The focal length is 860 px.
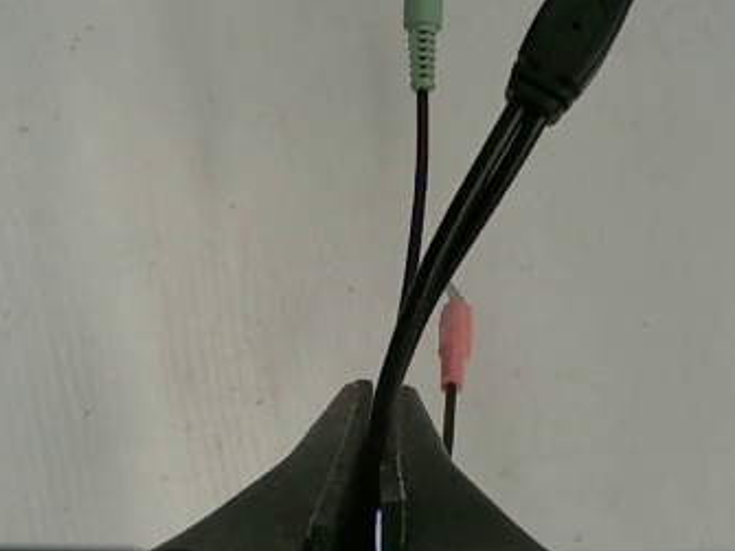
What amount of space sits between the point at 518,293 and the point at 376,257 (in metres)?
0.064

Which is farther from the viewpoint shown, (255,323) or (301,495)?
(255,323)

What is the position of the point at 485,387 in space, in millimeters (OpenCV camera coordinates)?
(48, 45, 345)

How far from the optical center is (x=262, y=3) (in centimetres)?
32.0

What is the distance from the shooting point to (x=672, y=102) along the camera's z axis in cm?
38.3

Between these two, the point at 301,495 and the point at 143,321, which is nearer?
the point at 301,495

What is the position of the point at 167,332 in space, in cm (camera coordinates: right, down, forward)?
(-6.9, 2.0, 30.3)

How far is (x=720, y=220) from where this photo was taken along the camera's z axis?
0.390m

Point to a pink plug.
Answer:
(455, 345)

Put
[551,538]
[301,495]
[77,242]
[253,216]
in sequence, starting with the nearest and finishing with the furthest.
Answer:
[301,495], [77,242], [253,216], [551,538]

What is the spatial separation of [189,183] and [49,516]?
122 mm

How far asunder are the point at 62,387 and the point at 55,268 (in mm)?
40

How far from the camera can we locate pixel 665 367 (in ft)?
1.234

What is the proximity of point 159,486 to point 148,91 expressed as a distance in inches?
5.39

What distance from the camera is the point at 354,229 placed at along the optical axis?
1.077ft

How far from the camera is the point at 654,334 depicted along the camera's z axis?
375 mm

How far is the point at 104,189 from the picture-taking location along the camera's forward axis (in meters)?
0.298

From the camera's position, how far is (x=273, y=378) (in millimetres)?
315
